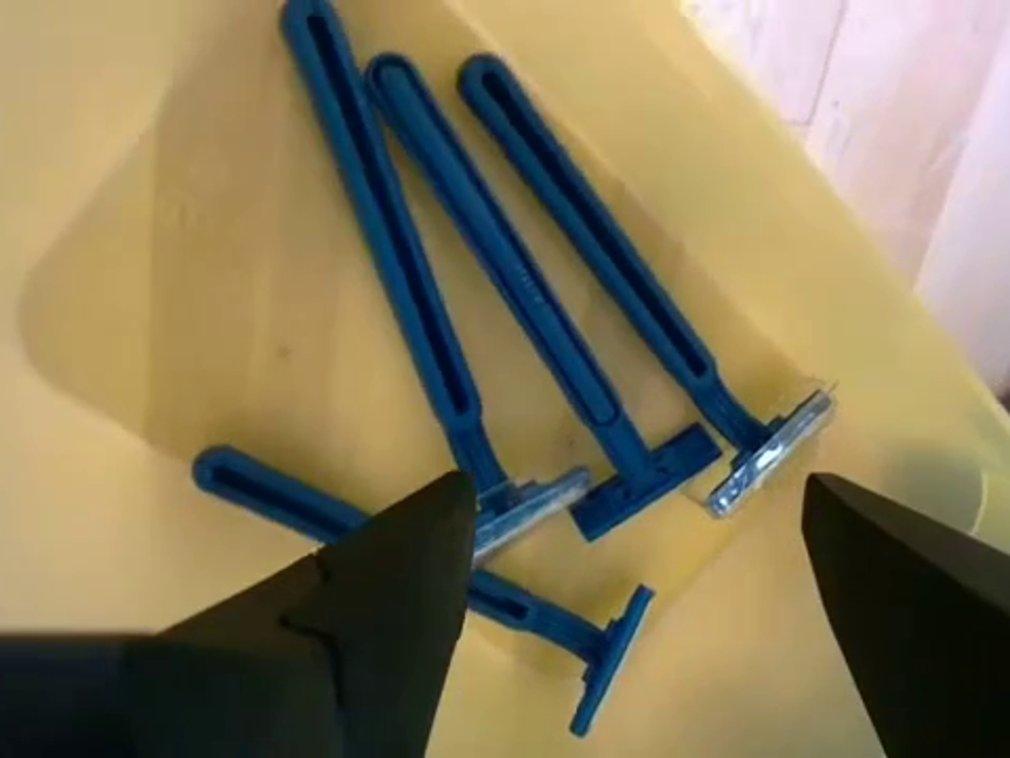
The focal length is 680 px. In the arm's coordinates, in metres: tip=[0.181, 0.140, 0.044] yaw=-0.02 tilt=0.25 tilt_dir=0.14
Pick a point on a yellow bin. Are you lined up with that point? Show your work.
Yellow bin: pixel (116, 211)
Spot straight below the gripper: (575, 400)
Gap right in the picture ≈ -0.088 m
Gap up in the picture ≈ 0.042 m
Picture right, in the arm's axes = (cos(yaw), sin(yaw)) = (cos(-0.02), sin(-0.02)) = (1.000, -0.020)
Picture up, in the arm's axes = (-sin(yaw), cos(yaw)) = (0.020, 1.000)
Move = gap right × picture right + gap up × picture up = -0.088 × (1.000, -0.020) + 0.042 × (0.020, 1.000) = (-0.087, 0.044) m
Target = tip + move = (0.181, 0.140) + (-0.087, 0.044) = (0.094, 0.184) m
Length of the move = √((-0.087)² + 0.044²) = 0.097 m
Lined up (within 0.02 m)? 0.097 ≥ 0.02, so no
